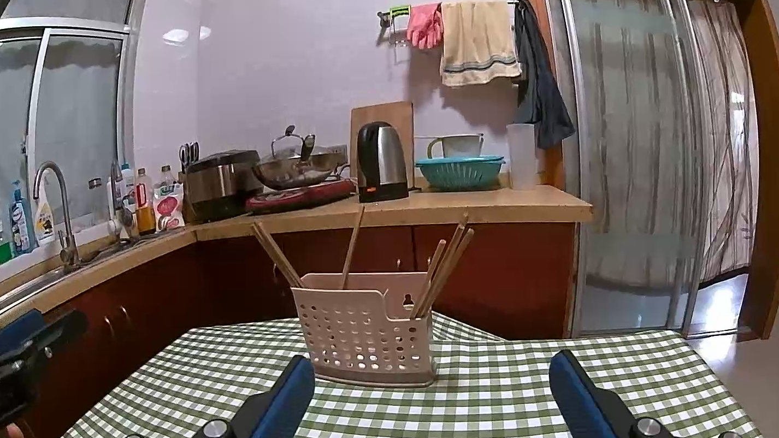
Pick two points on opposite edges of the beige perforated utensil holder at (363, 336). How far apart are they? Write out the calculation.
Real span ≈ 15.8 cm
Edges: (362, 273), (363, 384)
Apparent span = sqrt((363 - 362)^2 + (384 - 273)^2) = 111 px
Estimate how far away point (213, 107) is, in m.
1.322
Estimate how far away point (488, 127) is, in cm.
118.6
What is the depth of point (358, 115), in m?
1.218
